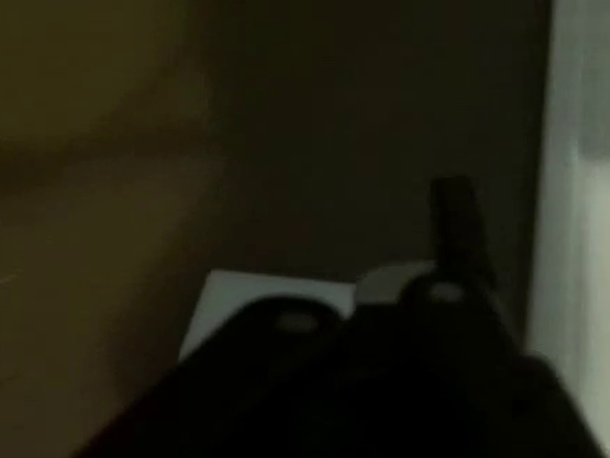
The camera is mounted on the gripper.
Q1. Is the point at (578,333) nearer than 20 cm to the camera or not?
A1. no

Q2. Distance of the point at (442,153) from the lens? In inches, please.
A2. 13.6 in

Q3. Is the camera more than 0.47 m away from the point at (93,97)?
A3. no

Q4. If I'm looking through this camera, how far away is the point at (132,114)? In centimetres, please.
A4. 36.8 cm

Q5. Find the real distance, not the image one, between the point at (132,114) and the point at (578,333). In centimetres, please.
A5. 17.4 cm

